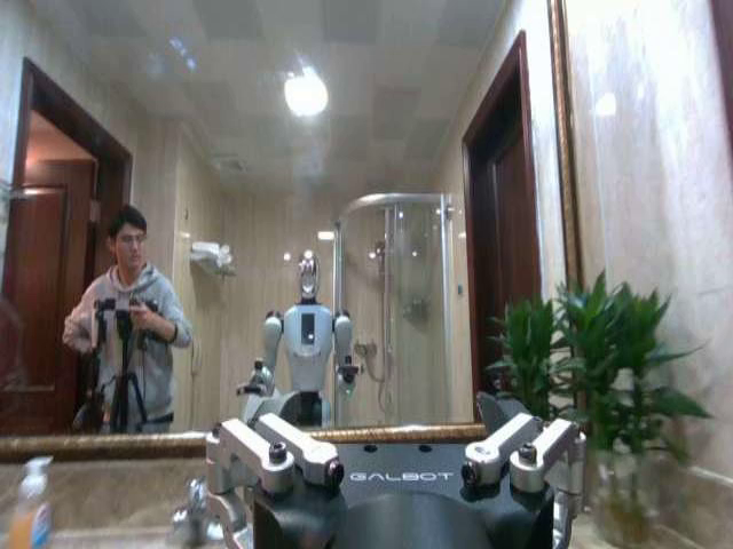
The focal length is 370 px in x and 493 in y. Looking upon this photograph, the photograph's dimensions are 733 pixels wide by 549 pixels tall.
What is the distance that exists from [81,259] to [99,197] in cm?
28.1

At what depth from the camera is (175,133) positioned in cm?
232.7

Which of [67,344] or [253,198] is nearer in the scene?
[67,344]

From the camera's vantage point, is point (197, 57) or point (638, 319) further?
point (197, 57)

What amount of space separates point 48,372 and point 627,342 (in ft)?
8.472

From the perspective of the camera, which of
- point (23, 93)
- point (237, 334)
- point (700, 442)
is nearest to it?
point (700, 442)

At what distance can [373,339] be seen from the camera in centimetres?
310.1

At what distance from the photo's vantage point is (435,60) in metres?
1.942

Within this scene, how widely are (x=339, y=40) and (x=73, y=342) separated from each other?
67.18 inches

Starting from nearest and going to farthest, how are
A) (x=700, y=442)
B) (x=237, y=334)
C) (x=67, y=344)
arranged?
(x=700, y=442), (x=67, y=344), (x=237, y=334)

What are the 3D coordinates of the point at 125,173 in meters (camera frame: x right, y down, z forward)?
(-1.455, -0.468, 2.148)

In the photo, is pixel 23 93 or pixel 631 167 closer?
pixel 631 167

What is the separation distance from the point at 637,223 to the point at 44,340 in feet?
8.757

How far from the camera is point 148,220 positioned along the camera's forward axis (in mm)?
2222

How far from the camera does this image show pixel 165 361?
1.839 m

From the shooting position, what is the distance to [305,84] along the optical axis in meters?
2.048

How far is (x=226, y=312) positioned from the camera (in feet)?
10.073

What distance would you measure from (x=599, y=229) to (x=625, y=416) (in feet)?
1.294

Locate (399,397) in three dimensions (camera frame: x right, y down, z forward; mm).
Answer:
(203, 709, 2988)

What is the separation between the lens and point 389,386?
3.034 metres

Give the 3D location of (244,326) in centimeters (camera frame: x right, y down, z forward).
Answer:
(-107.0, 28.9, 306.0)

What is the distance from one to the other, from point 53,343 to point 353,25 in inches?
79.68

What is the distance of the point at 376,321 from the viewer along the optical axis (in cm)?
312.2
